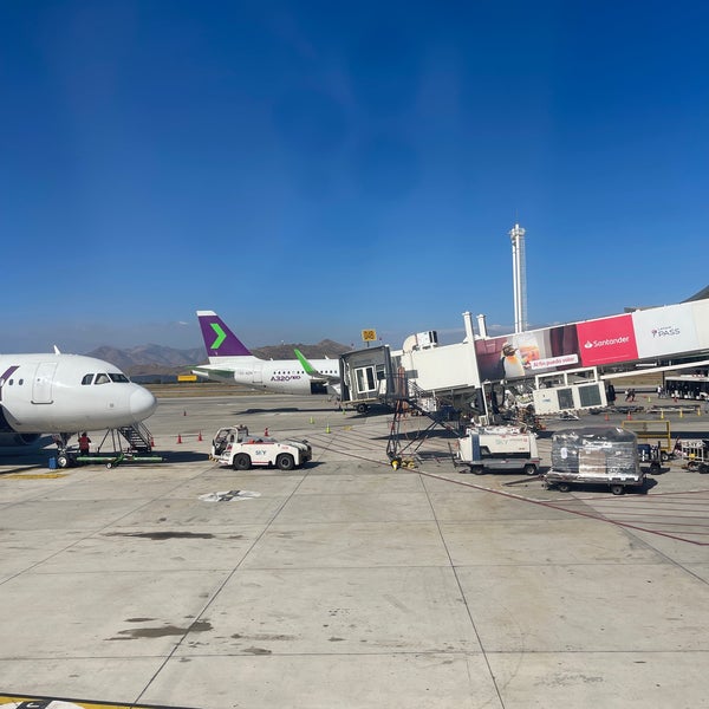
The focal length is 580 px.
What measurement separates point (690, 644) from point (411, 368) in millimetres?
23458

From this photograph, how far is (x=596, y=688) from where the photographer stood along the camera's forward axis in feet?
24.2

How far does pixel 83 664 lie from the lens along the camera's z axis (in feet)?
27.1

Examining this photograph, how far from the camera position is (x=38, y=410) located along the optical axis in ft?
83.9

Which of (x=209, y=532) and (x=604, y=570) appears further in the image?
(x=209, y=532)

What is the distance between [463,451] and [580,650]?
15.6 metres

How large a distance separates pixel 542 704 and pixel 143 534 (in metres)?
11.4

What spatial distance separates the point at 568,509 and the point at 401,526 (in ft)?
17.2

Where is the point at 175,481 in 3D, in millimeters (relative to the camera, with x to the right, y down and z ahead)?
(-7206, 5113, 23312)

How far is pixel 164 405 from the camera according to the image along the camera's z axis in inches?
2995

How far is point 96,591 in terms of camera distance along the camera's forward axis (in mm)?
11109

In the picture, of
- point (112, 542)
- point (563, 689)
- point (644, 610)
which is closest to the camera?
point (563, 689)

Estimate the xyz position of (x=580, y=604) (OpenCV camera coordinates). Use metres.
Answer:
(3.92, 4.33, 10.04)

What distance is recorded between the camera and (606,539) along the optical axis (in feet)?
45.6

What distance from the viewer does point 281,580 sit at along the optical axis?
11.5 metres

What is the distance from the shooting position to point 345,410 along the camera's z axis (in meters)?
59.1

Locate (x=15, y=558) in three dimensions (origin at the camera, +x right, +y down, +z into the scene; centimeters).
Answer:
(-783, 472, 1340)

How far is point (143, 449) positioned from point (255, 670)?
23.0 m

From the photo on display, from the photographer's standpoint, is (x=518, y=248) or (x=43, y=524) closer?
(x=43, y=524)

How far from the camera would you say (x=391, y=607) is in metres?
10.1

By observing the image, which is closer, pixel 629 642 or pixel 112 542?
pixel 629 642

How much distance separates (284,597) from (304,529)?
4810 mm

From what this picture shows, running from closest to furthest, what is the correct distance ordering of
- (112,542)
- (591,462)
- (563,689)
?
(563,689)
(112,542)
(591,462)
